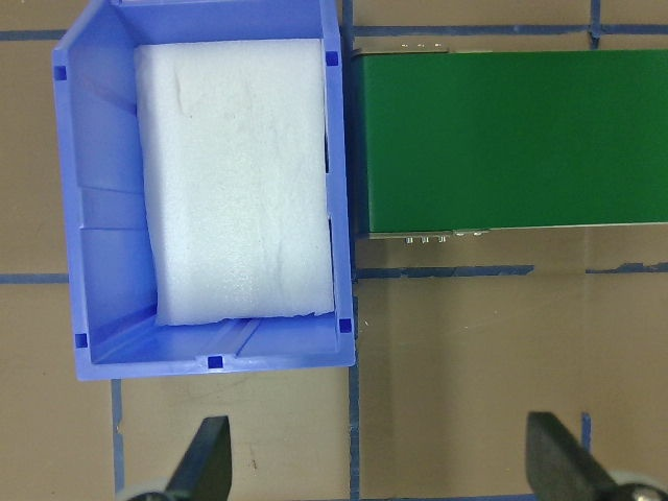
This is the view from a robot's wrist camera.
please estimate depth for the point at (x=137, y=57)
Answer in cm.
Around 44.4 cm.
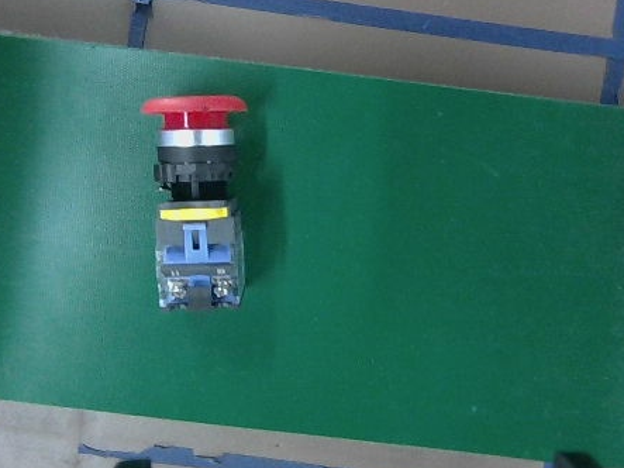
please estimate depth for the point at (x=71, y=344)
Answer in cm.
Around 27.0 cm.
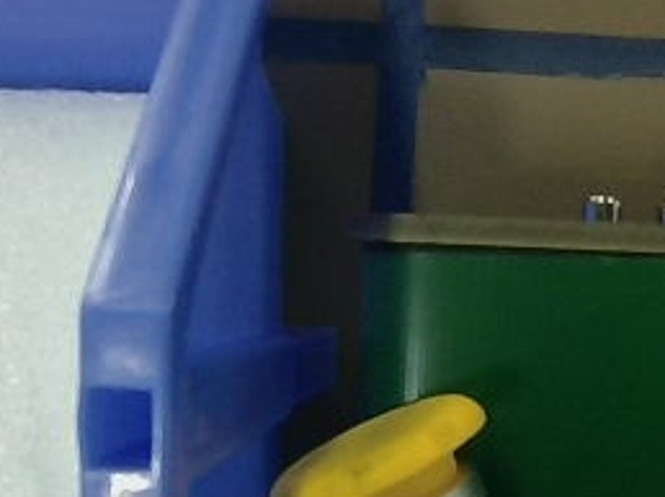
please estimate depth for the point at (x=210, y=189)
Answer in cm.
Around 17.1 cm.
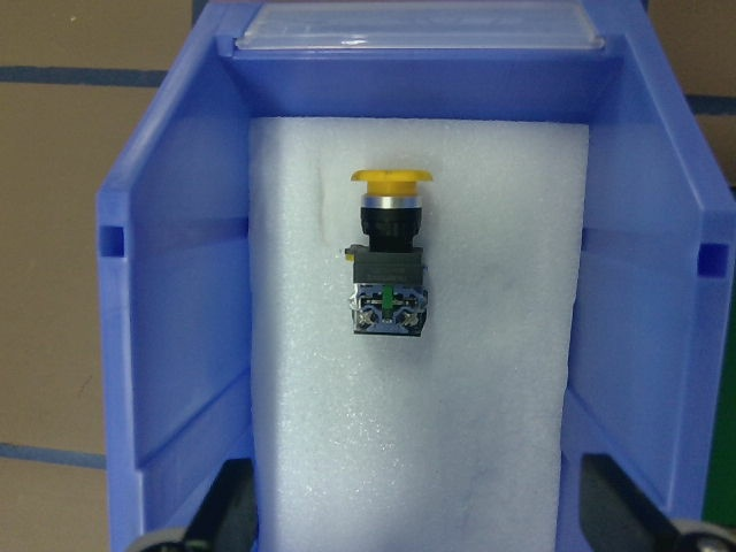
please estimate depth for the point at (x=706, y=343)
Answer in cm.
Around 16.3 cm.
